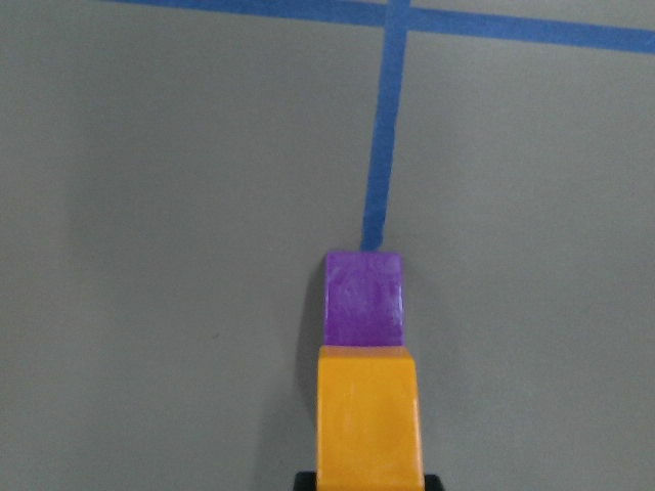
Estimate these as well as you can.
From the viewpoint of this photo, the orange block at pixel (367, 430) is 14.7 centimetres away.
How much farther the spot at pixel (202, 339) is than the spot at pixel (343, 330) from the camera: 3.3 centimetres.
From the orange block at pixel (367, 430) to the spot at pixel (343, 330) it is 4.5 centimetres.
From the look of it, the spot at pixel (431, 446) is 21.7 centimetres from the camera.
